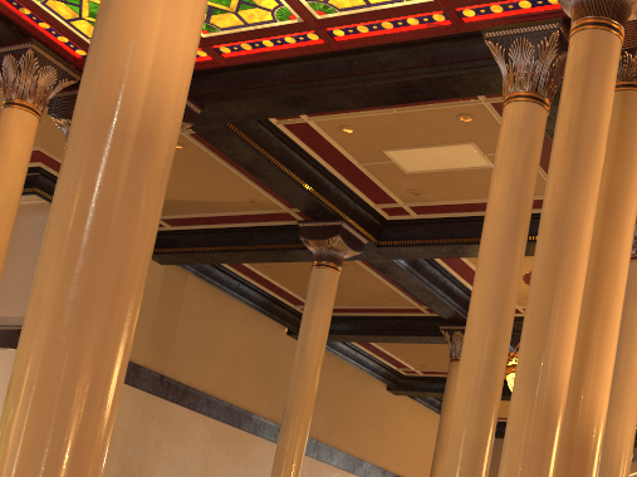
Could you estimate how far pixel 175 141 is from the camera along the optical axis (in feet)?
12.5

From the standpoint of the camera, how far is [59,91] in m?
11.0

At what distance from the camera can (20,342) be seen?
3.51m

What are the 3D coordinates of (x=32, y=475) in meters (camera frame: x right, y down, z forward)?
(-0.86, 0.71, 3.28)

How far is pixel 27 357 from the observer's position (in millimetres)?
3438

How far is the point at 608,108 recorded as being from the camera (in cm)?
746

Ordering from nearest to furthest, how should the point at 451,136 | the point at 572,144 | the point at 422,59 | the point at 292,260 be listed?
1. the point at 572,144
2. the point at 422,59
3. the point at 451,136
4. the point at 292,260

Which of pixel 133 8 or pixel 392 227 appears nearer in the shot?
pixel 133 8

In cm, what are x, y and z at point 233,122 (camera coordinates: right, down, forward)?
(-87, -113, 1145)

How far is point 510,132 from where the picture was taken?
8621mm

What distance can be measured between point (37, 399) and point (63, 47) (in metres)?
8.41

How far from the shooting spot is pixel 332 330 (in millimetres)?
18713

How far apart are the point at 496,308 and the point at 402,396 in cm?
1490

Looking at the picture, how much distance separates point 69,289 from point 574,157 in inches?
180

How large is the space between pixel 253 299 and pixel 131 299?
47.3ft

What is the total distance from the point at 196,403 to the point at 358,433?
5085 millimetres

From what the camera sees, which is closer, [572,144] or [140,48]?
[140,48]

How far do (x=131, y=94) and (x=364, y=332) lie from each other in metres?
14.9

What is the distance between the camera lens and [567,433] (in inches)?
292

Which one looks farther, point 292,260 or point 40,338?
point 292,260

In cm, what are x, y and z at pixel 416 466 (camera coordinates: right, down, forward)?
(220, 490, 2323)

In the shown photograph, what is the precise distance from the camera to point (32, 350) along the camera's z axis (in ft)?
11.3

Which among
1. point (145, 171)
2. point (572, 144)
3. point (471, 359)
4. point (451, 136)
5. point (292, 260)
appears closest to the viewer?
point (145, 171)
